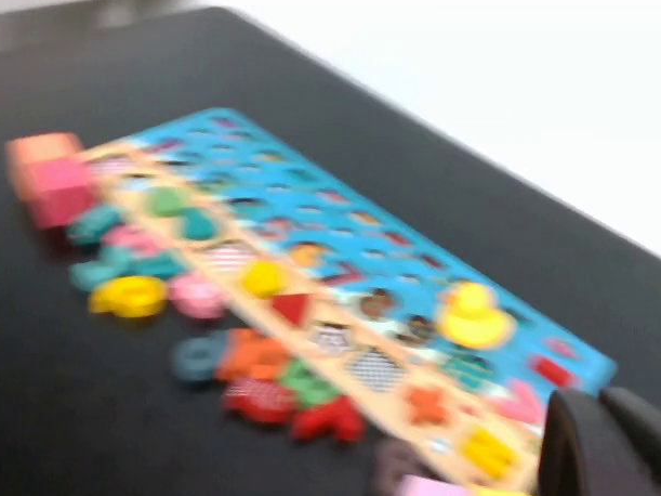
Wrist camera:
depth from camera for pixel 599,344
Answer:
51.3 cm
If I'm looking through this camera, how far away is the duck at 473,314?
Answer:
49.1 cm
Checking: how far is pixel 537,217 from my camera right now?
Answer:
62.2 cm
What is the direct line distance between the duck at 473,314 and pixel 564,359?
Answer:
7.4 cm
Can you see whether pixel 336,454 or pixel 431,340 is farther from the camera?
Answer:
Pixel 431,340
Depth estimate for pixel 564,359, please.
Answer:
48.8 cm
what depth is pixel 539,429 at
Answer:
43.4 cm
